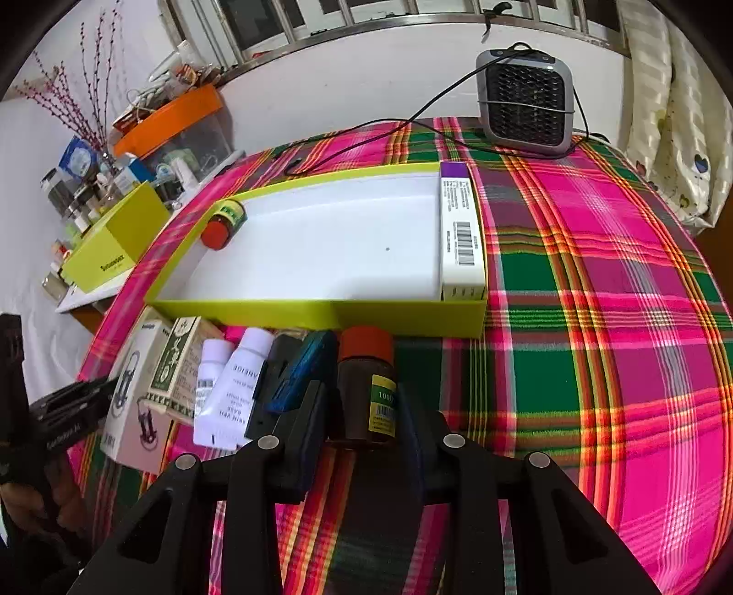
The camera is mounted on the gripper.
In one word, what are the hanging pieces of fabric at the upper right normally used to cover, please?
Windows
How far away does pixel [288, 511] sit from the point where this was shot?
11.6 centimetres.
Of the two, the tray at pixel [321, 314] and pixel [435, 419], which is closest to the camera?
Pixel [435, 419].
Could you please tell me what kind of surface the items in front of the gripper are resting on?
A table with a plaid tablecloth
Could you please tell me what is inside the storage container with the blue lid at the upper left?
The storage container at the upper left has an orange lid, not a blue one, and its contents are hard to make out.
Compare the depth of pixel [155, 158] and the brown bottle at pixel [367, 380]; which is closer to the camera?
The brown bottle at pixel [367, 380].
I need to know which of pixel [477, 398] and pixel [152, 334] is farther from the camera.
Pixel [152, 334].
